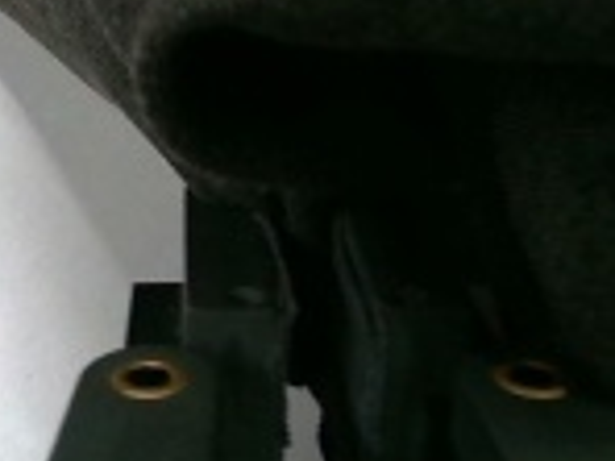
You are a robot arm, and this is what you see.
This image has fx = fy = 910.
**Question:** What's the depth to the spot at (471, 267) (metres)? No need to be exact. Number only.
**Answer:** 0.08

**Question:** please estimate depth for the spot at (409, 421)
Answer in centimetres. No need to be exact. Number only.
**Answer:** 8

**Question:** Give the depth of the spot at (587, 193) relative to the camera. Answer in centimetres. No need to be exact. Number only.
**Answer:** 7

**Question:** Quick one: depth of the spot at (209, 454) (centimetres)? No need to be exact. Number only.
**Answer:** 6

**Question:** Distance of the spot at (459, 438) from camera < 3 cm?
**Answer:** No

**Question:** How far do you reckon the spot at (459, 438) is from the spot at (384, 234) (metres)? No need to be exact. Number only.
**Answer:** 0.02

